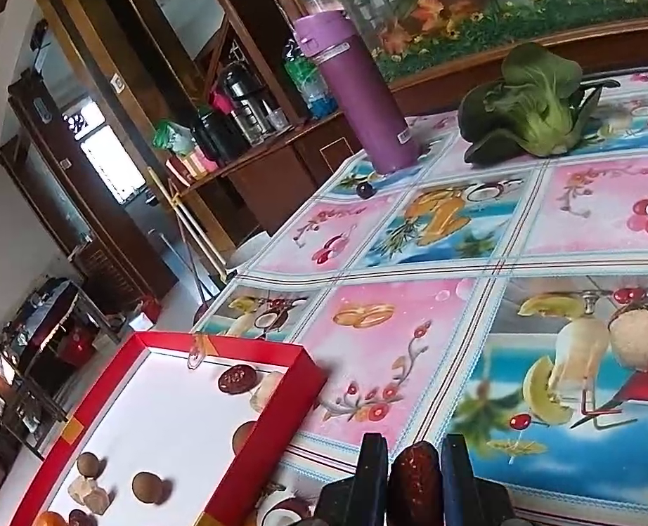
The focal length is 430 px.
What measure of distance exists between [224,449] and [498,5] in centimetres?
131.5

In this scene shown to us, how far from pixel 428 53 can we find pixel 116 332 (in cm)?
349.7

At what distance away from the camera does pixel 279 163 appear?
1.574 meters

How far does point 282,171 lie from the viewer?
160.0 centimetres

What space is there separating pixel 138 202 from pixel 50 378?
206.3cm

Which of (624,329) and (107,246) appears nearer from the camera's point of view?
(624,329)

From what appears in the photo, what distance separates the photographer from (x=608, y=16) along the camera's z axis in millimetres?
859

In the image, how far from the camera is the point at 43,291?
354.8 centimetres

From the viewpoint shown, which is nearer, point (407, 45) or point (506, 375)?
point (506, 375)

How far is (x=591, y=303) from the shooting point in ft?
0.620

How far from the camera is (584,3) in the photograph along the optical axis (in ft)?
2.918

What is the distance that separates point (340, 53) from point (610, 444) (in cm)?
46.1

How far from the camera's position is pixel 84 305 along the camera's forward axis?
3.382 meters

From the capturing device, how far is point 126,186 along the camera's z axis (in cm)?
480.6

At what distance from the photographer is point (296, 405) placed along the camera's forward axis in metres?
0.239

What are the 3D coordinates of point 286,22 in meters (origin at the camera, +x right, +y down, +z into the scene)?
(-0.193, -0.960, 1.541)

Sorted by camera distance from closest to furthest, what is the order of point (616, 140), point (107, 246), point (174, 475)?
point (174, 475)
point (616, 140)
point (107, 246)

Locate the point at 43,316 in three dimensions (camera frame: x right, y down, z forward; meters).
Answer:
(-2.384, 0.321, 3.073)

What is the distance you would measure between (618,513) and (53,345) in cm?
445.5

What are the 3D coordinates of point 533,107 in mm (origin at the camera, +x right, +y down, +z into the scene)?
(168, -138, 320)

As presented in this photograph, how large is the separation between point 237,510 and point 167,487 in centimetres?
8.1

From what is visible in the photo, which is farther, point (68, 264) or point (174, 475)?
point (68, 264)

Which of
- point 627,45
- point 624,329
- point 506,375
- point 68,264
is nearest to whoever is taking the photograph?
point 624,329
